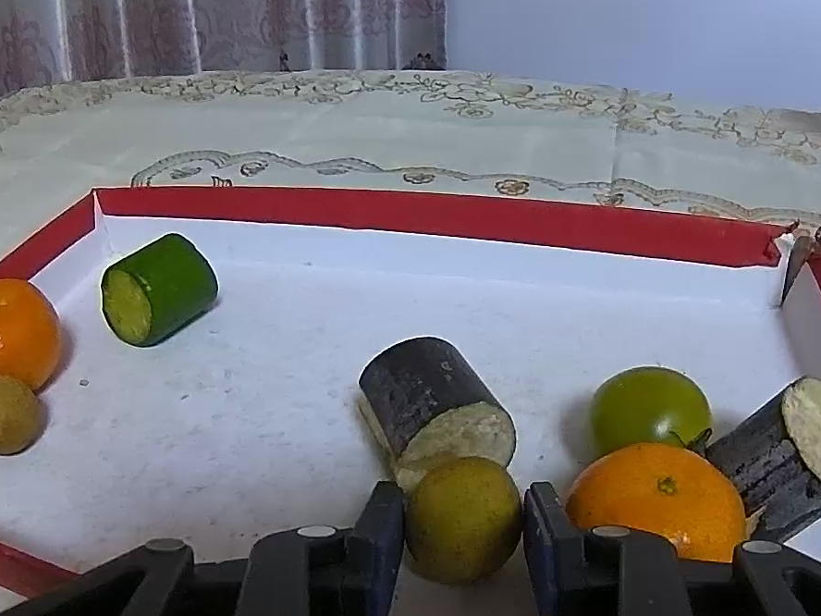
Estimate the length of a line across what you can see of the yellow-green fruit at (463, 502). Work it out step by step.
Actual size ≈ 2.4 cm
Opposite edges: (463, 458), (463, 583)
Size in pixels = 583 - 458 = 125 px
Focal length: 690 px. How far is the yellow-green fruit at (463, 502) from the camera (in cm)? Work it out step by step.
Depth = focal length · actual size / size in pixels = 690 · 2.4 / 125 = 13.2 cm
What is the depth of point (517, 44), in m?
1.169
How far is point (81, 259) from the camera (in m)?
0.278
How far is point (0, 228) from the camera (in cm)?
33.6
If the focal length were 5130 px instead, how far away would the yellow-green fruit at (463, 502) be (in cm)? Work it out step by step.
Depth = focal length · actual size / size in pixels = 5130 · 2.4 / 125 = 98.5 cm
